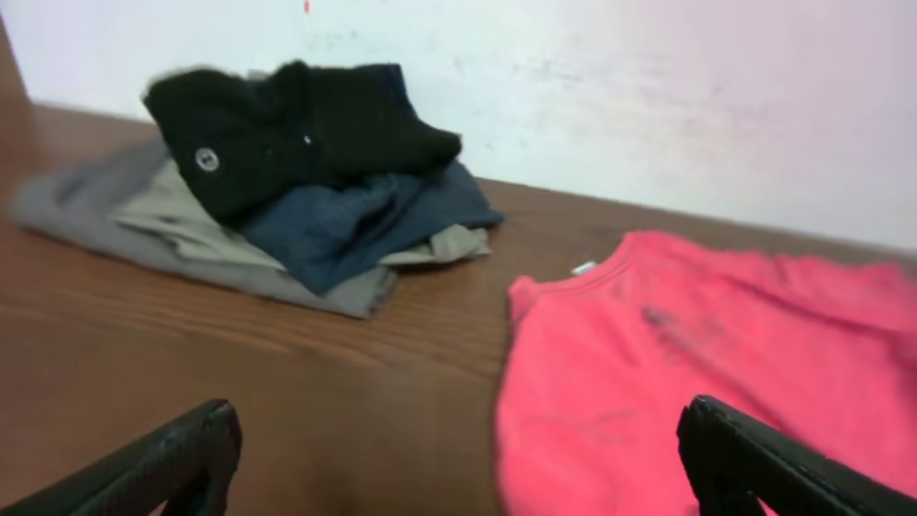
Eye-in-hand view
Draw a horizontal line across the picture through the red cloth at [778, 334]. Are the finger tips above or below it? Below
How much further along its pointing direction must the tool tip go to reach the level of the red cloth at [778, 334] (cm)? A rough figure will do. 28
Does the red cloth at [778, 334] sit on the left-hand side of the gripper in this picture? No
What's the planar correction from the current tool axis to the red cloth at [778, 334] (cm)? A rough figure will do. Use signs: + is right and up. 29, -18
